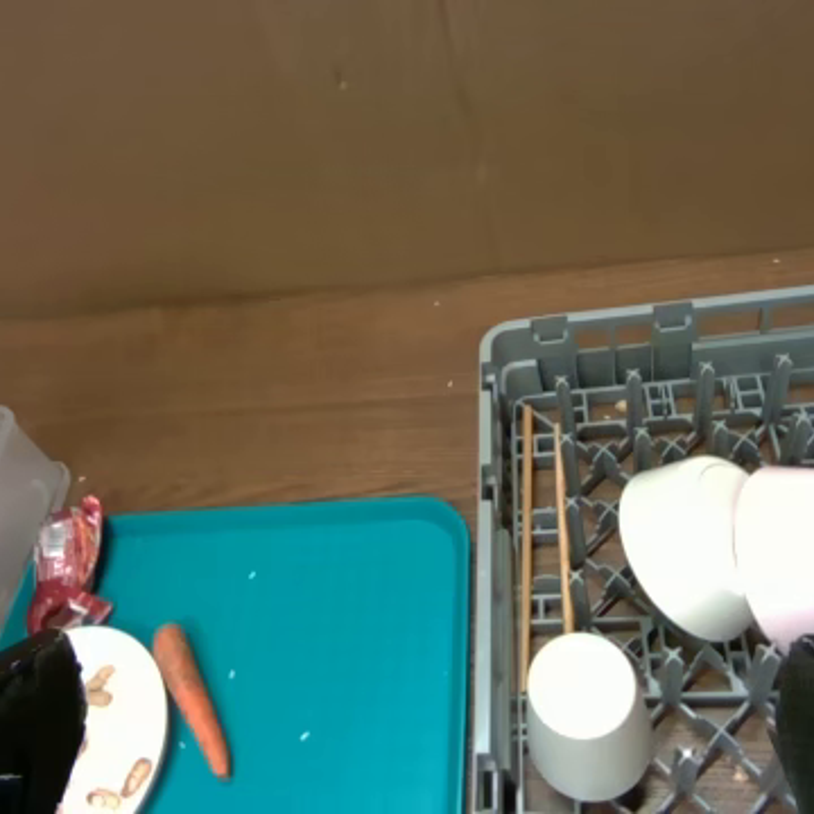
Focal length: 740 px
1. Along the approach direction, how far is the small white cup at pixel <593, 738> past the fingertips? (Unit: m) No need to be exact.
Around 0.20m forward.
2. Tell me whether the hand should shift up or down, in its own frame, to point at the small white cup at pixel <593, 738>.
Shift down.
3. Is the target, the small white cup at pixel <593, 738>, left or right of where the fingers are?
Should be right.
